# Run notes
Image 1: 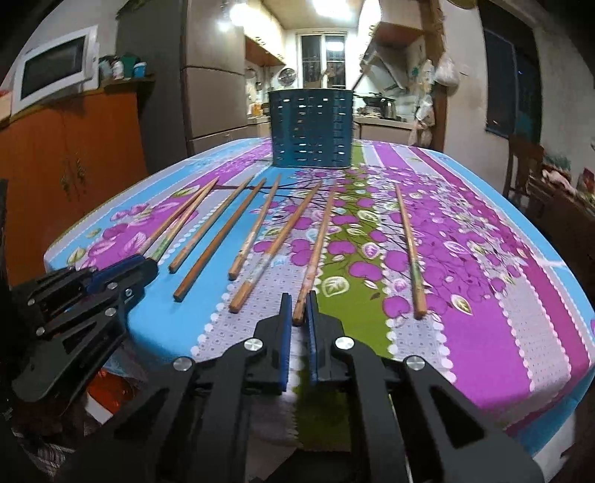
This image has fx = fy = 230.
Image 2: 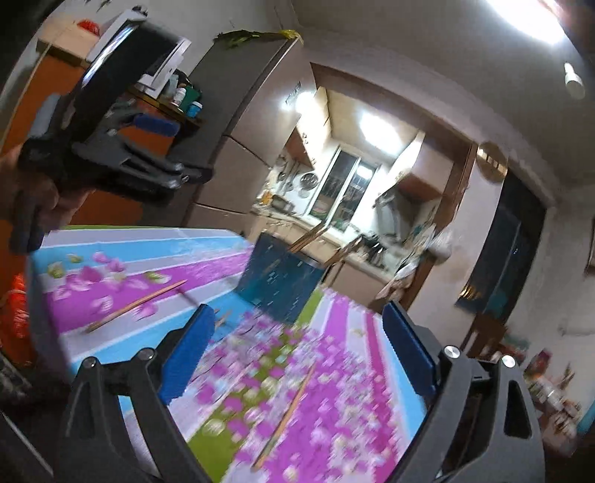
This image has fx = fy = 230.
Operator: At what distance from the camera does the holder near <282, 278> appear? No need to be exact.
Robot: roughly 0.43 metres
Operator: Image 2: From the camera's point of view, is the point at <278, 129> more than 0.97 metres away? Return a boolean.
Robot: true
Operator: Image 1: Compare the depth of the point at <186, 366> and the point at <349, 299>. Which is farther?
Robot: the point at <349, 299>
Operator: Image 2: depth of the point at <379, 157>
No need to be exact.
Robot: roughly 3.40 metres
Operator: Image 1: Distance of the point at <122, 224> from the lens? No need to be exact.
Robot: roughly 0.24 metres
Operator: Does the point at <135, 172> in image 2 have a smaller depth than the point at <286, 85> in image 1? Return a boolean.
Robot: true
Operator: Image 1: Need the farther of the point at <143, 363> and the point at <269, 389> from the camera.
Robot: the point at <143, 363>
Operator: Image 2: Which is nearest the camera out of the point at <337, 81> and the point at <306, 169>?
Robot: the point at <337, 81>
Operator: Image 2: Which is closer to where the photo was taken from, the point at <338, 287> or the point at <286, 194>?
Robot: the point at <338, 287>
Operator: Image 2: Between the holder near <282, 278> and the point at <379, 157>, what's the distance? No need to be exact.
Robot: roughly 3.61 metres
